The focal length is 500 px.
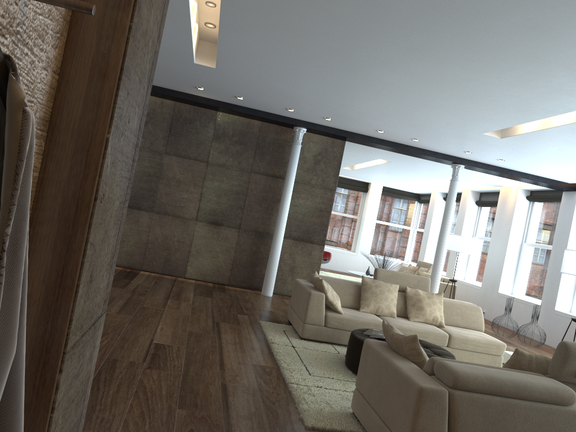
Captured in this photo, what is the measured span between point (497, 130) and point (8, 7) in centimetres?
657

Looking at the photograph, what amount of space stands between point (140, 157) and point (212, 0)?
399 centimetres

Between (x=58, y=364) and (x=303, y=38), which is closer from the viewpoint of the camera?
(x=58, y=364)

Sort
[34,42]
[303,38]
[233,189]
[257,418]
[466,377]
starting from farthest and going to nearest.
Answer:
[233,189] → [303,38] → [257,418] → [466,377] → [34,42]

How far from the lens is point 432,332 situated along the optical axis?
5.95m

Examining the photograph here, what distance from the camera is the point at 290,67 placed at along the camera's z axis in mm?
5510

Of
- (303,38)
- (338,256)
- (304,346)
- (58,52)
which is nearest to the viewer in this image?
(58,52)

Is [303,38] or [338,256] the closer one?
[303,38]

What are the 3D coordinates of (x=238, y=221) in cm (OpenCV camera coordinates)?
(-86, 10, 859)

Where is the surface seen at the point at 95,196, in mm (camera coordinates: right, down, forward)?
(-362, -37, 940)

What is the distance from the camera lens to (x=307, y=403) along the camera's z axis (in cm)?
375

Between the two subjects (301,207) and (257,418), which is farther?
(301,207)

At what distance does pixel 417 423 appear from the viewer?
9.11 feet

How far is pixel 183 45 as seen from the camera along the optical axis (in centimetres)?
552

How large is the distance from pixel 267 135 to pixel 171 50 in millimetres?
3065

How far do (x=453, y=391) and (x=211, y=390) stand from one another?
1.75 metres

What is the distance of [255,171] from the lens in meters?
8.61

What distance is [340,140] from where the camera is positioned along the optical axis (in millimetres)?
8844

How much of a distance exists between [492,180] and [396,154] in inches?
92.8

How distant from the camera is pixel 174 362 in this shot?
4.13 m

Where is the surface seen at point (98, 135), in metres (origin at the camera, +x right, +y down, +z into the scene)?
(-0.35, -0.15, 0.92)

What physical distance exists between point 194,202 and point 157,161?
2.99ft

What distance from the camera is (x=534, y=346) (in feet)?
28.6
